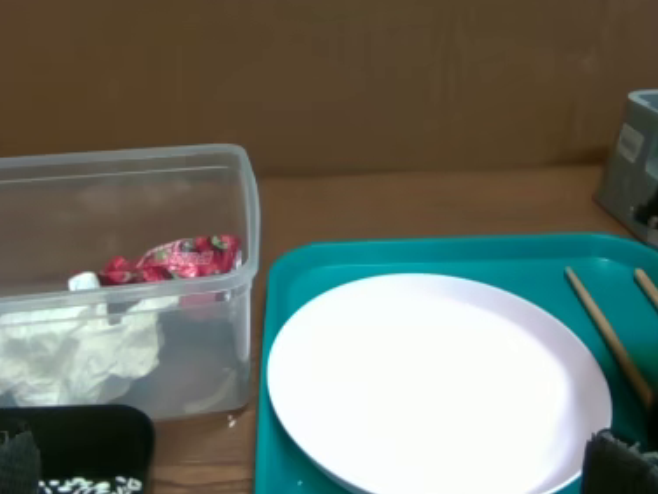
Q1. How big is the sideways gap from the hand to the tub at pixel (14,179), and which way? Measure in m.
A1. 0.215 m to the left

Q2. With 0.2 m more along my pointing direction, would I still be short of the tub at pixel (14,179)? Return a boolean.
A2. True

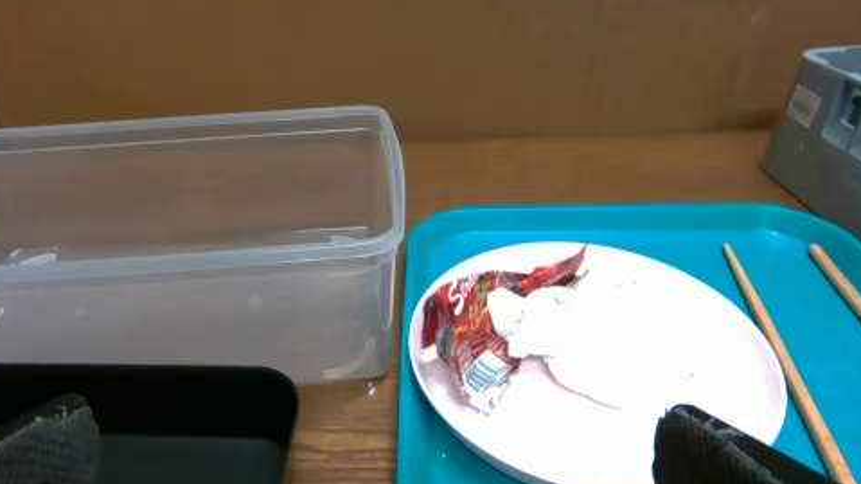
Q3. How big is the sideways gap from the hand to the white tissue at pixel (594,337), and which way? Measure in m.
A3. 0.125 m to the right

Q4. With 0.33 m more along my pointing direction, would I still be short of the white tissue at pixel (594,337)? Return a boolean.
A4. False

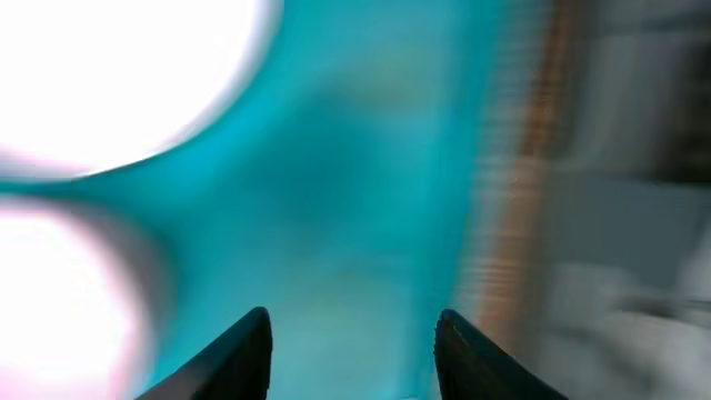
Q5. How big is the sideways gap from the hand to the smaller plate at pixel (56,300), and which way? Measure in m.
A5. 0.155 m to the left

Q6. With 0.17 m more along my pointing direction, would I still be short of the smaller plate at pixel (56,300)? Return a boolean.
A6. False

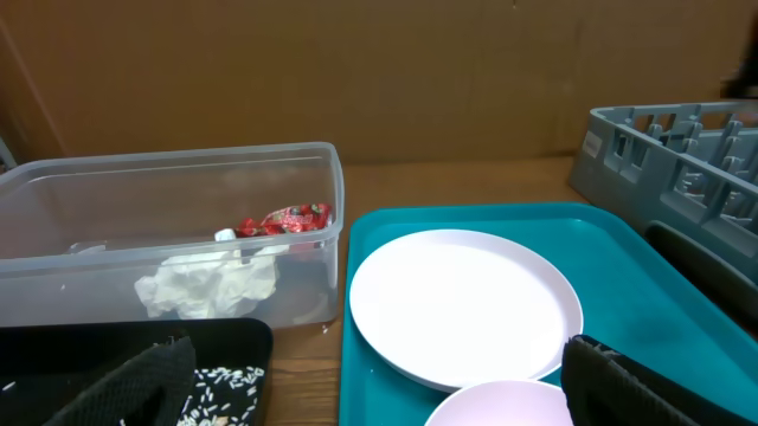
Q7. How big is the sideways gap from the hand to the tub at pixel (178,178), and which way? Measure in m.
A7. 0.218 m to the left

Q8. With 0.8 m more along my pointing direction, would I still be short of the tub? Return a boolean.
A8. False

